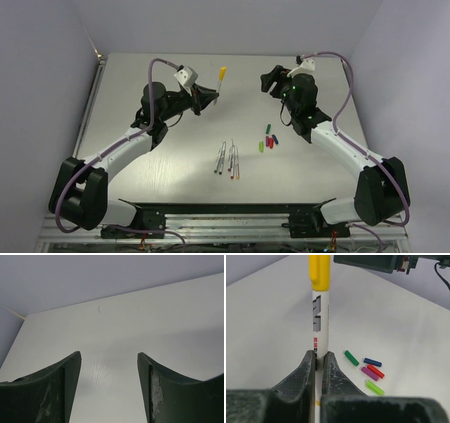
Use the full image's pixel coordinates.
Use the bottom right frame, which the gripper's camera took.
Question: Can you tell how far the yellow-capped pen at 320,316 is from the camera?
A. 0.13 m
B. 0.25 m
Answer: A.

Question: Can you estimate how far the spot at 290,359 is from the yellow-capped pen at 320,316?
A. 0.49 m
B. 0.33 m
C. 0.72 m
D. 1.07 m
Answer: B.

Question: Report the depth value at the spot at 380,305.
A. 2.73 m
B. 1.30 m
C. 0.62 m
Answer: C.

